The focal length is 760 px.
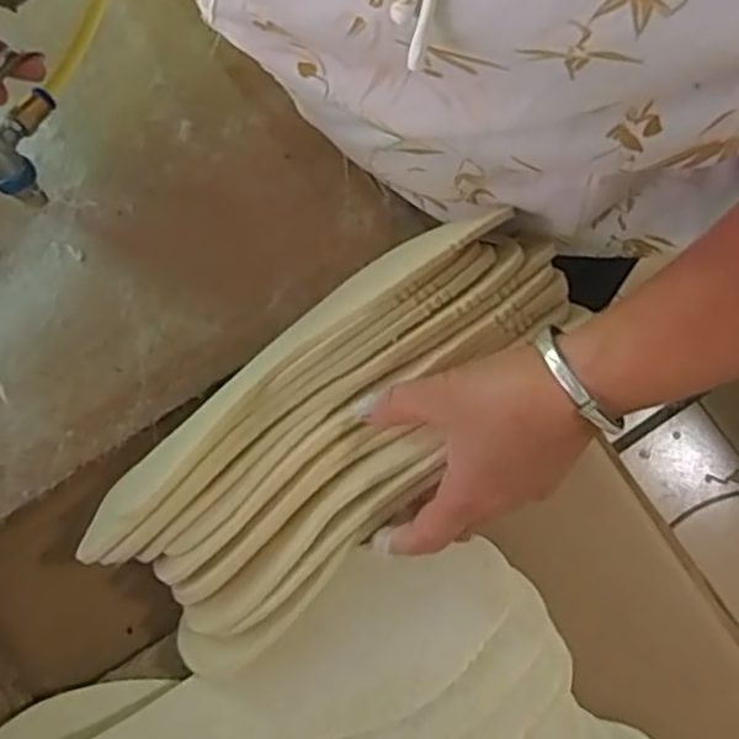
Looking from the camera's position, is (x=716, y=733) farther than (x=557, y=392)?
Yes

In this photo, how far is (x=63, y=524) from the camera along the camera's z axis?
482 mm

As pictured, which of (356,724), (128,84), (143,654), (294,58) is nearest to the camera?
(294,58)

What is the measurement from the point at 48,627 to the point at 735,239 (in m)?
0.442

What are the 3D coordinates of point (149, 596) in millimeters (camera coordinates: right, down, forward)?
(-137, 142, 477)

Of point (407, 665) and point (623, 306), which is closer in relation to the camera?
point (623, 306)

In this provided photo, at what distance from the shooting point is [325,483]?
42.1 centimetres

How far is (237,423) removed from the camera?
425 mm

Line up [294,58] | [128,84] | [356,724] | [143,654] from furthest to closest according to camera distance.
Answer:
[128,84] > [143,654] > [356,724] > [294,58]

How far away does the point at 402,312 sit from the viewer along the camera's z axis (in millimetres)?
408

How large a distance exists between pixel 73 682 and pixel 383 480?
0.239 metres

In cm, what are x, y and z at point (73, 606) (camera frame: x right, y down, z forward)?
(-18.5, 14.8, 47.7)

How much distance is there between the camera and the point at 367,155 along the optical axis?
0.445 metres

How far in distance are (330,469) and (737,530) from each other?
3.408ft

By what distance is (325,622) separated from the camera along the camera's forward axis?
0.442 meters

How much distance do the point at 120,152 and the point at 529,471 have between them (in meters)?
0.349

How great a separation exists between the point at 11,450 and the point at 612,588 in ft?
1.262

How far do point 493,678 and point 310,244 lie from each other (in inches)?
11.28

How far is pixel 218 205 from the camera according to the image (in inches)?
20.11

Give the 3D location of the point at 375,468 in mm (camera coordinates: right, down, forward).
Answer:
(3, 54, 415)

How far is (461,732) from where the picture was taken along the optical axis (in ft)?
1.347

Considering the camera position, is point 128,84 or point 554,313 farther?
point 128,84

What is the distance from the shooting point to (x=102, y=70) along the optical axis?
52.1 cm
